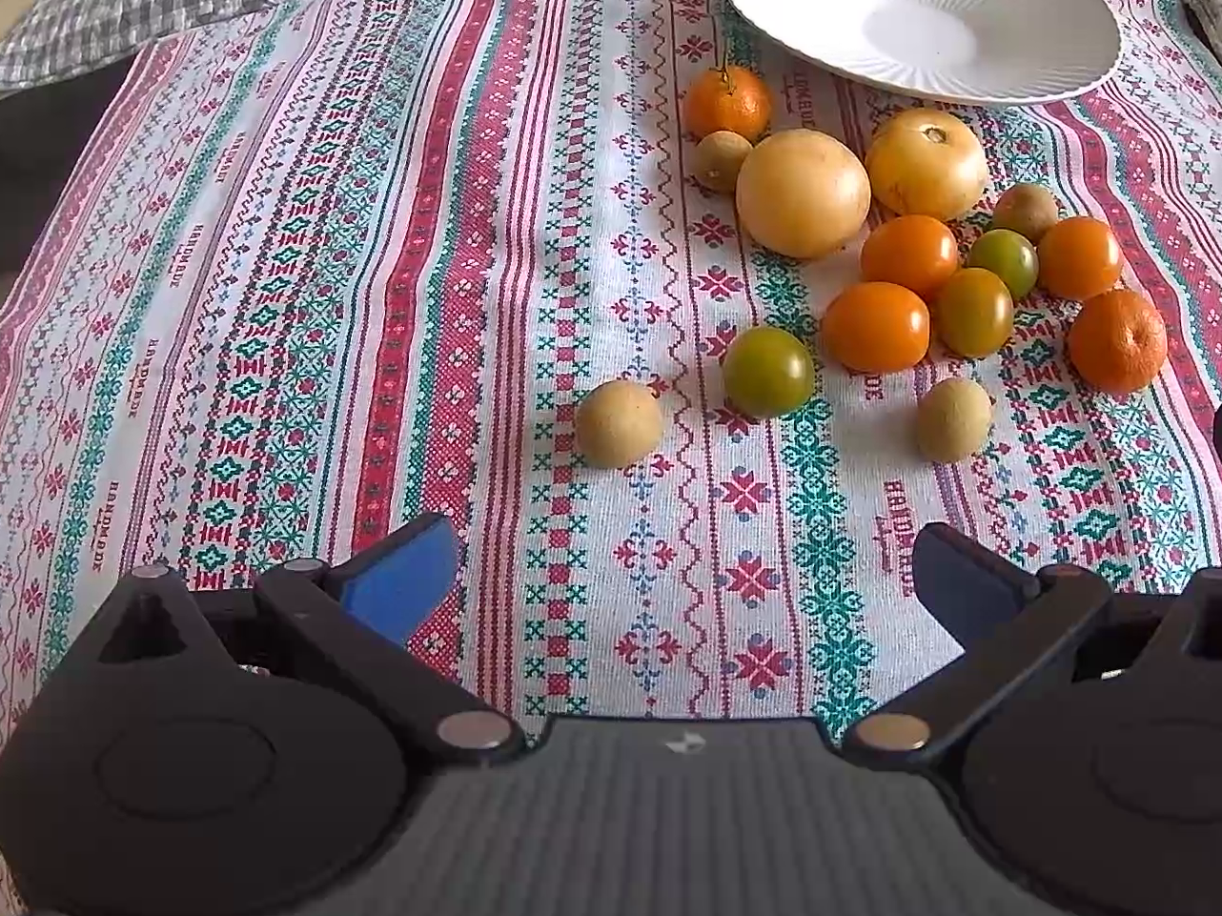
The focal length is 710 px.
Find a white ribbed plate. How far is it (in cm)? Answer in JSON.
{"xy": [936, 3], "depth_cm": 35.4}
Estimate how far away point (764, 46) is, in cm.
32.5
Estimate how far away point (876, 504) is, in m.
0.219
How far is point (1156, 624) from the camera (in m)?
0.078
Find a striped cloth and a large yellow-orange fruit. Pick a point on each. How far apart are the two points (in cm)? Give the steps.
Striped cloth: at (327, 287), depth ≈ 27.0 cm
Large yellow-orange fruit: at (804, 192), depth ≈ 25.2 cm
Gap across the image ≈ 19.5 cm
Depth gap = 27.0 - 25.2 = 1.8 cm
Straight-line distance = √(gap across the image² + depth gap²) = √(19.5² + 1.8²) = 19.6 cm
